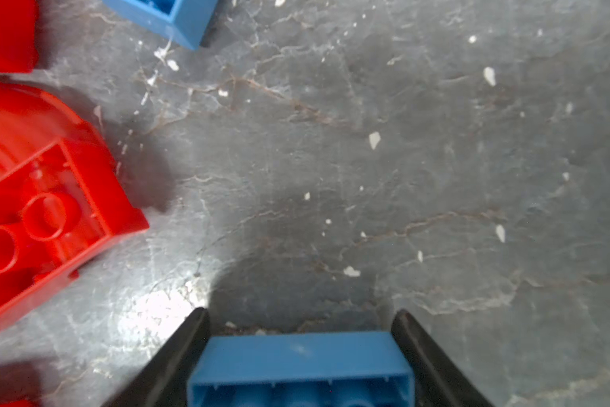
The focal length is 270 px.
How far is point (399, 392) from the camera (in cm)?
7.6
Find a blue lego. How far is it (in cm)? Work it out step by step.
Location: (332, 369)
Opposite edges: (195, 369), (411, 369)
Size in the image = 411 - 195 = 216 px
Physical size ~ 6.2 cm
Distance from the camera = focal length * physical size / size in the image = 270 * 6.2 / 216 = 7.8 cm
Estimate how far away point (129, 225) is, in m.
0.082
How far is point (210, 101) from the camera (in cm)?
10.0
